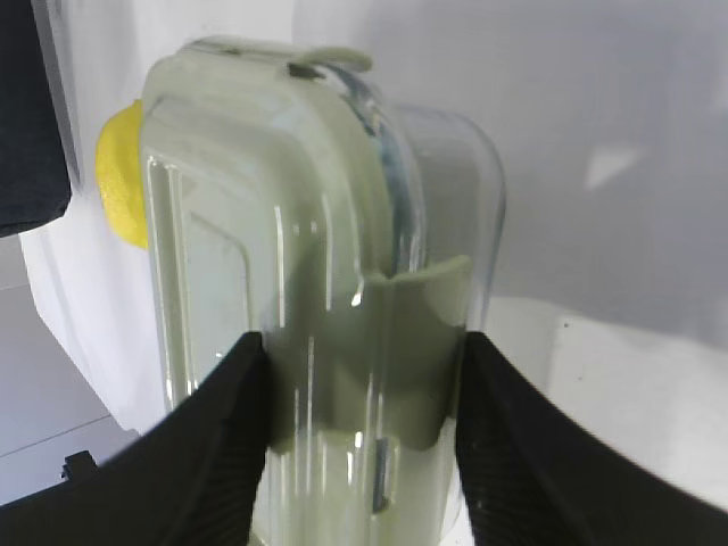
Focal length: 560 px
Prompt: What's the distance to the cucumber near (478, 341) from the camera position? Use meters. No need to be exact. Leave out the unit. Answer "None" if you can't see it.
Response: None

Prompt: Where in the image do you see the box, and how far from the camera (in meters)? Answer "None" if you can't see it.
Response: (361, 354), 0.10 metres

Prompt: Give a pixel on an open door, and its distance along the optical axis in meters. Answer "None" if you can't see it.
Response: None

